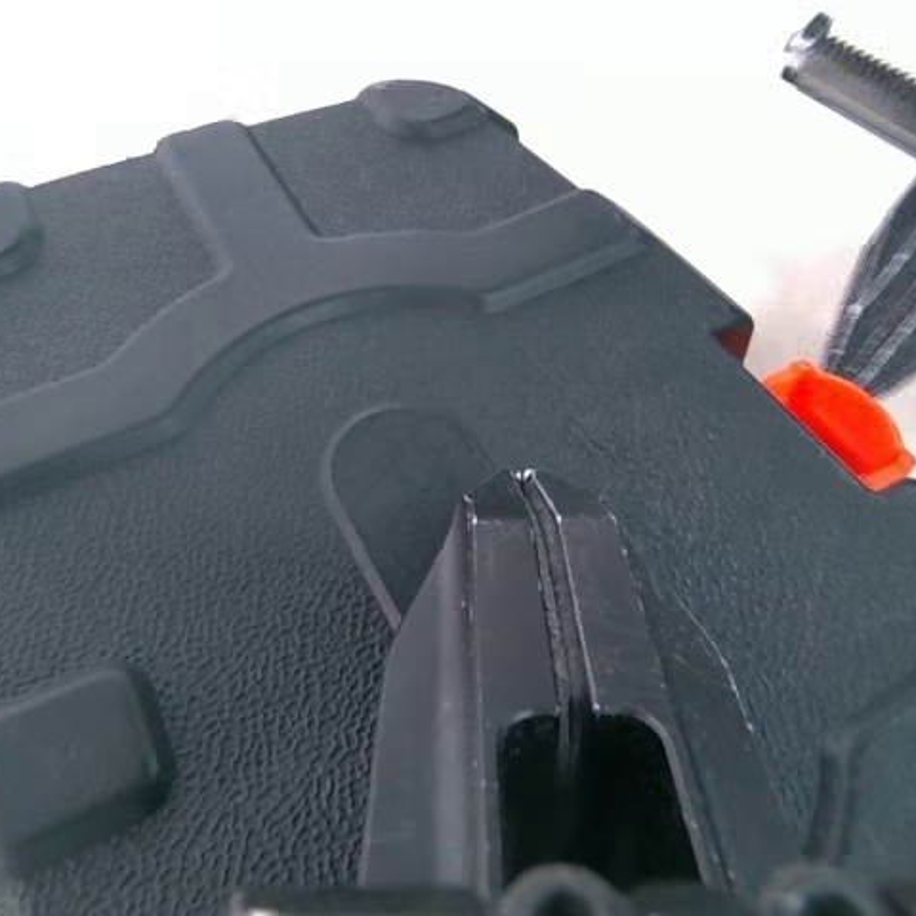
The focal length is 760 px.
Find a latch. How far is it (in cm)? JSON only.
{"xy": [838, 424], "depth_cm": 13.0}
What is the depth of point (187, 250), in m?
0.16
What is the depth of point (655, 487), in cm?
12.0
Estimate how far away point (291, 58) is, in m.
0.29
